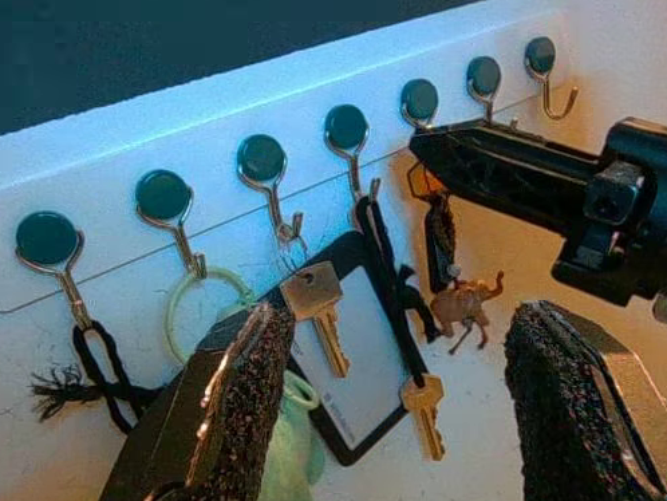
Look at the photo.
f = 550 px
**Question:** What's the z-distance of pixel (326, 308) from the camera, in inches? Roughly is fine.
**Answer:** ~10 inches

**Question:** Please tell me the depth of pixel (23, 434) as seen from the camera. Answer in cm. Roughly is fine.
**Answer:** ~20 centimetres

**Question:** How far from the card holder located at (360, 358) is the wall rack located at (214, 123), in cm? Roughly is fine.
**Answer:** ~13 centimetres

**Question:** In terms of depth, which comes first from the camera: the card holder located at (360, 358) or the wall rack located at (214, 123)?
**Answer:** The wall rack

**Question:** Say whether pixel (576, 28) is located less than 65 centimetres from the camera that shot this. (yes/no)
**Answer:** Yes

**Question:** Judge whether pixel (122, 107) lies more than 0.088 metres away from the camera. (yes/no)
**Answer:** Yes

